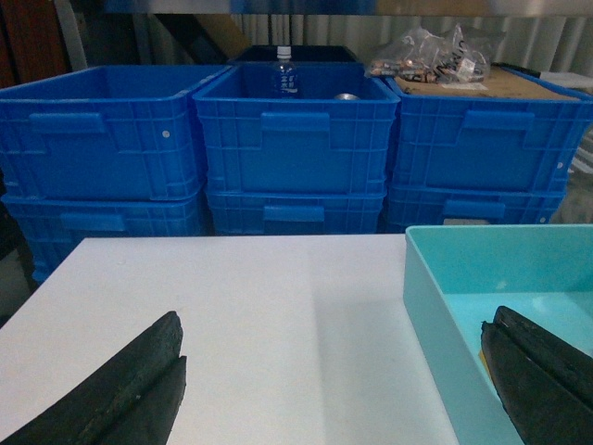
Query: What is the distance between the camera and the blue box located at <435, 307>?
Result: It's 0.35 m away.
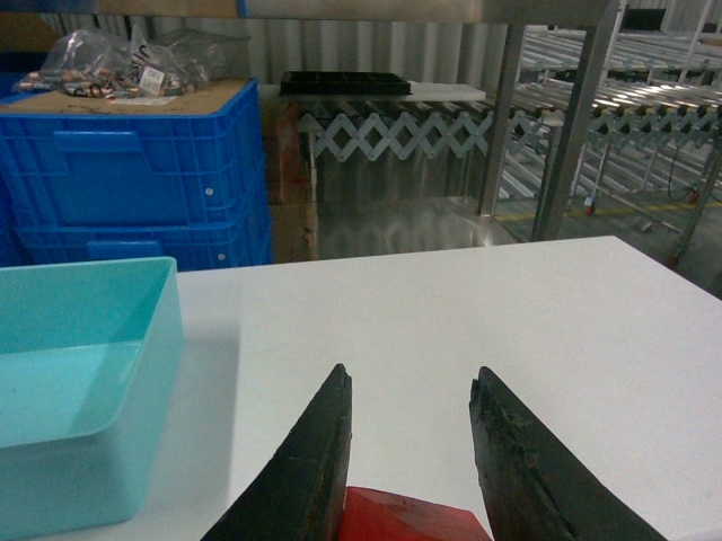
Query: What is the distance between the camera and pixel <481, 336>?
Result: It's 0.55 m away.
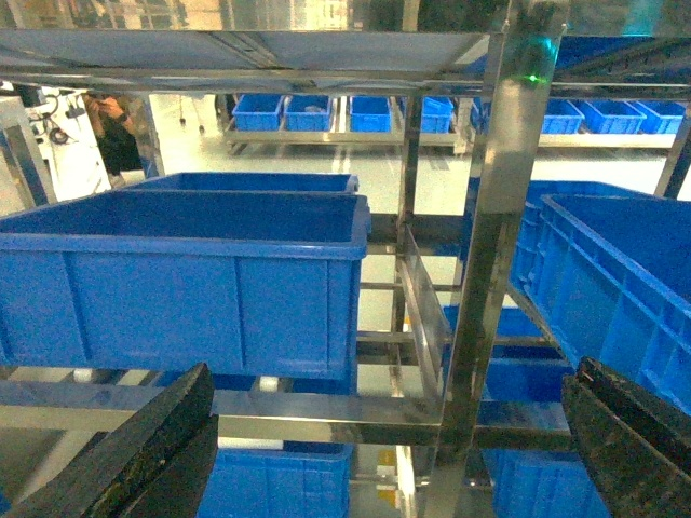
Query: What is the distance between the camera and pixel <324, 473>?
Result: It's 0.72 m away.
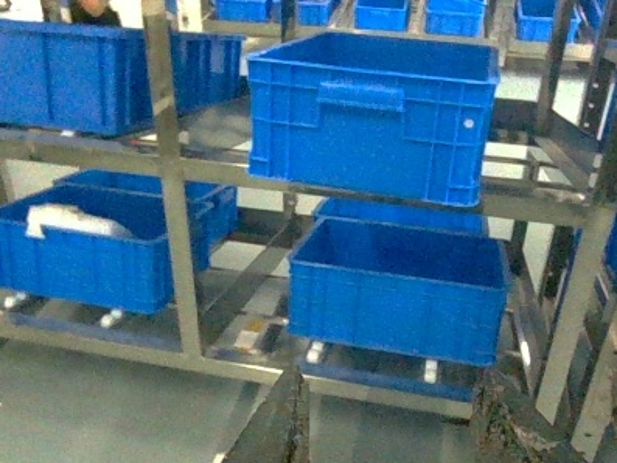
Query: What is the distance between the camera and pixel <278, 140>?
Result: It's 0.83 m away.
